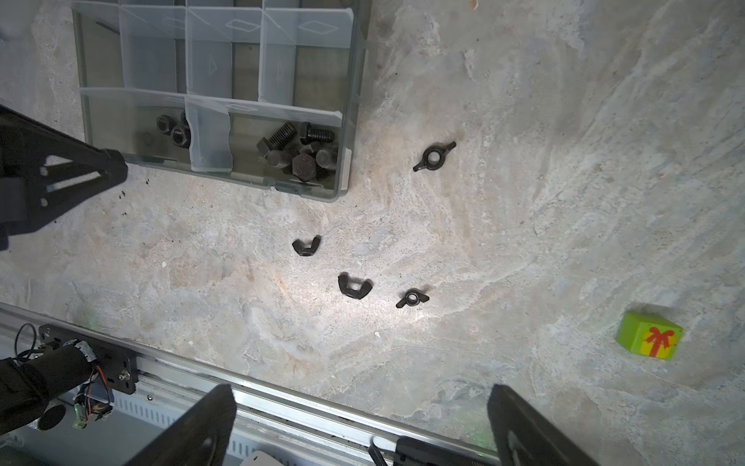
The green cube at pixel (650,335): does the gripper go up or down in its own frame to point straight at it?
down

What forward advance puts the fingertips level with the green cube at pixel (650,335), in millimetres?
around 104 mm

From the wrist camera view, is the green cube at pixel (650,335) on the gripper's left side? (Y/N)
N

